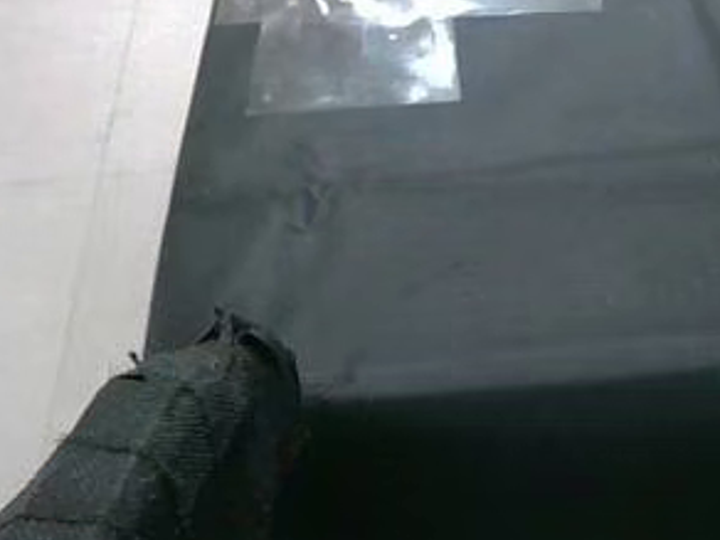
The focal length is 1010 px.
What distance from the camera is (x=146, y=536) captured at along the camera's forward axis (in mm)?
72

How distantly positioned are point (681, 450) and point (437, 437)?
2.01 inches

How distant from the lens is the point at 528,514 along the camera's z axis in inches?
8.31

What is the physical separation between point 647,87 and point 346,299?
0.11 metres

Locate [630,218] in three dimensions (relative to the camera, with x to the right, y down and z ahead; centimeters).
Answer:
(6.4, -1.2, 23.0)

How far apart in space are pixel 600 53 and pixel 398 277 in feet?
0.36

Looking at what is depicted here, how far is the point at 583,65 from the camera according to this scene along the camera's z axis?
0.28 meters

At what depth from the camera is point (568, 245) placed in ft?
0.74

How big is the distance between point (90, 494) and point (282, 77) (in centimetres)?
22.7

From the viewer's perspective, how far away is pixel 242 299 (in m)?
0.22

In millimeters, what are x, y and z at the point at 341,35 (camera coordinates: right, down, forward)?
(-5, -69, 303)

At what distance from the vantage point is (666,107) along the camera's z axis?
0.26 m

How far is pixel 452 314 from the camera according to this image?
213 mm

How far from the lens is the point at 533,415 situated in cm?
19.9

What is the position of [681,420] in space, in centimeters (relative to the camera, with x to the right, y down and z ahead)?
(6.5, 3.1, 19.8)

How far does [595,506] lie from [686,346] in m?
0.04

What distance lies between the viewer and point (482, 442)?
0.20 m

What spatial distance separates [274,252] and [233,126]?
0.05 m
